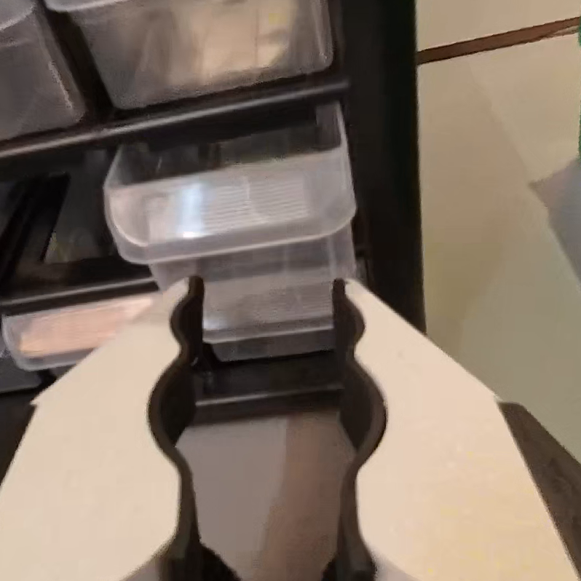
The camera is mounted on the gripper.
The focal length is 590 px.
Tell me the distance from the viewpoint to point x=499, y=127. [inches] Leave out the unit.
12.6
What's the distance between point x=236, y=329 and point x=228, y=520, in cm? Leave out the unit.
6.3
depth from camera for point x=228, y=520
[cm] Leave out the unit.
18.3
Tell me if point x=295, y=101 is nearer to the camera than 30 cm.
yes
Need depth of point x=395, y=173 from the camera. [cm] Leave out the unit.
14.1
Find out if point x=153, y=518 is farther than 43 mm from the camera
yes
